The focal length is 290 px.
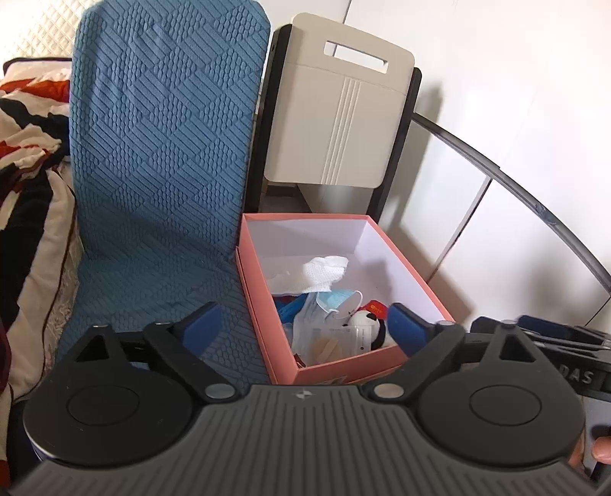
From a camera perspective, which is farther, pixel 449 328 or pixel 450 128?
pixel 450 128

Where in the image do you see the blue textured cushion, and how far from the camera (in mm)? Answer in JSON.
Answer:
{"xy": [160, 172], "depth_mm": 478}

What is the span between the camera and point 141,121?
411 millimetres

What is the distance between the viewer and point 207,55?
390mm

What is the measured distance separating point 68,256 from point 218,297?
31.2 centimetres

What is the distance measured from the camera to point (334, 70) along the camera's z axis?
484 millimetres

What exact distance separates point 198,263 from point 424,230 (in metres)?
0.568

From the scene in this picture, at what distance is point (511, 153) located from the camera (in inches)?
18.52

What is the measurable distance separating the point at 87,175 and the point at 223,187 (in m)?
0.281

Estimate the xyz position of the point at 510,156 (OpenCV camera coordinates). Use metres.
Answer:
(0.426, -0.175, 0.473)

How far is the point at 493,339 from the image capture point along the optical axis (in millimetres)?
79

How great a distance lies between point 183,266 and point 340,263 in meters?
0.323

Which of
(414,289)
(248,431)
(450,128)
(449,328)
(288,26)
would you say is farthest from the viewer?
(450,128)

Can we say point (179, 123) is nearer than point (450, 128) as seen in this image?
Yes

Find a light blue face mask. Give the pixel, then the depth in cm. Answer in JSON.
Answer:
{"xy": [337, 300], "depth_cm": 46.9}

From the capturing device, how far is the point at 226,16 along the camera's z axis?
1.170 ft

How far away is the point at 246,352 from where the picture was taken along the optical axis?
0.451 m

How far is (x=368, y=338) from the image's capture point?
1.476ft

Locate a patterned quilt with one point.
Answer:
(27, 161)

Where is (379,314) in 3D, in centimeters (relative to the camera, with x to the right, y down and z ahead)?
(15.2, 15.8, 58.2)

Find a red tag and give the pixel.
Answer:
[375, 306]
